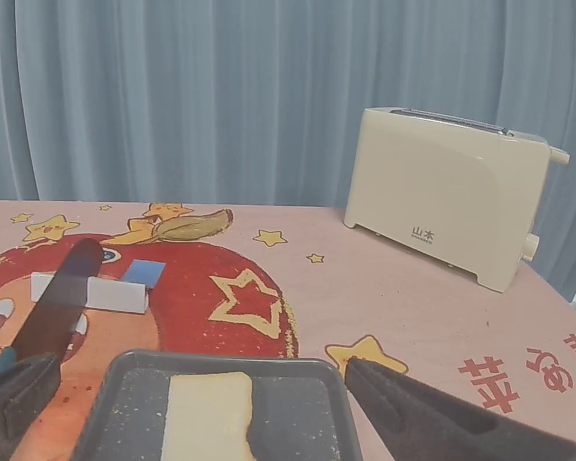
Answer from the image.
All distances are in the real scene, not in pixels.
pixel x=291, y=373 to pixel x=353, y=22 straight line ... 91 cm
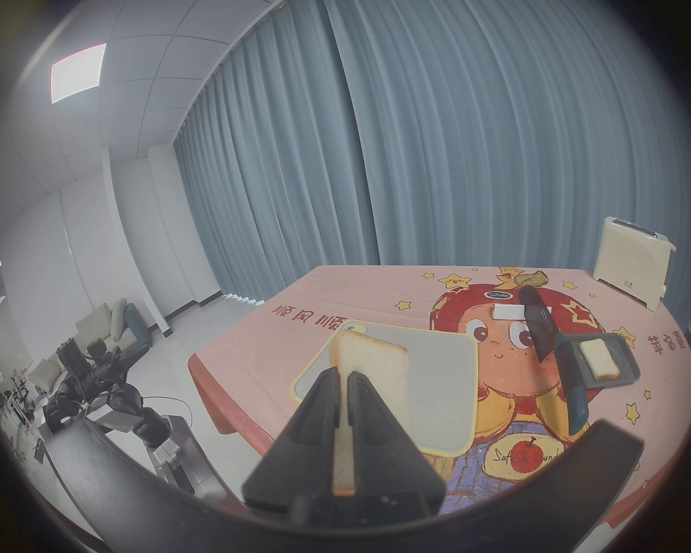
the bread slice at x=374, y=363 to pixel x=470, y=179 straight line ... 101 cm
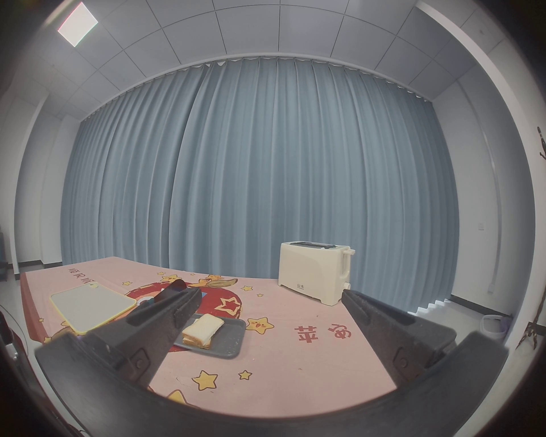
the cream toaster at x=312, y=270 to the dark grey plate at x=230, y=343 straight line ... 29 cm
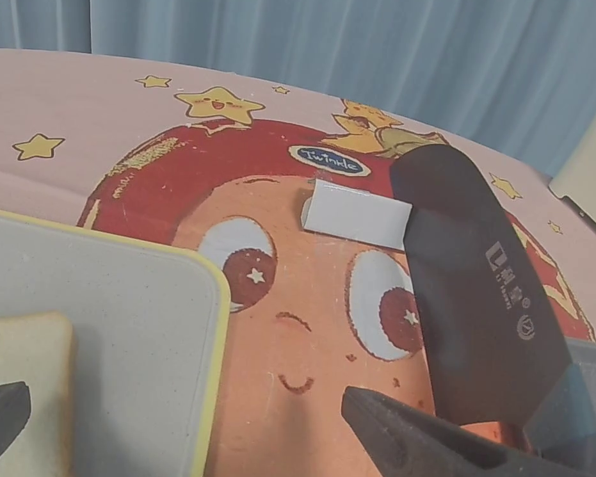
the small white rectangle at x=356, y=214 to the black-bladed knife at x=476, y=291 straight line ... 8 cm
